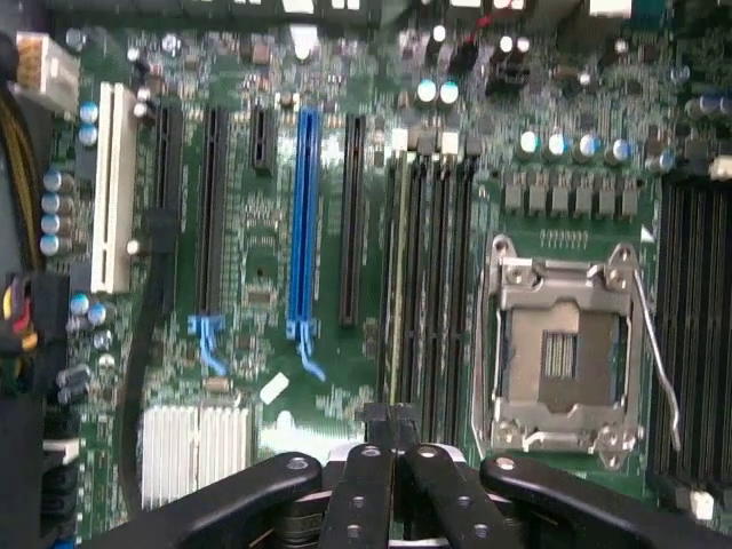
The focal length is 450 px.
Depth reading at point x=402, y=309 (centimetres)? Approx. 19.9 cm.
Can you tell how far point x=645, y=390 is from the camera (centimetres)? Approx. 20.3 cm.
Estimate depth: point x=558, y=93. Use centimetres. Approx. 20.2 cm.
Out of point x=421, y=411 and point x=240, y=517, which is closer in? Point x=240, y=517.
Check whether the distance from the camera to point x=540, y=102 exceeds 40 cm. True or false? False.
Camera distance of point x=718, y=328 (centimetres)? Approx. 20.2 cm.
